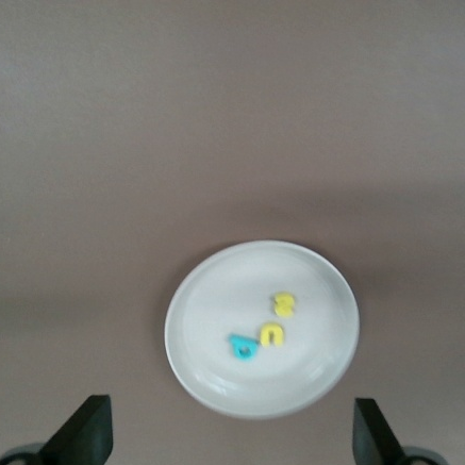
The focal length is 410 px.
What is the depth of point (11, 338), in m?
0.414
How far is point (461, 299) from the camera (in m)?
0.461
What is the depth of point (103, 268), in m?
0.403
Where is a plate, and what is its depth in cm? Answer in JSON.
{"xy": [262, 329], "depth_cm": 43.4}
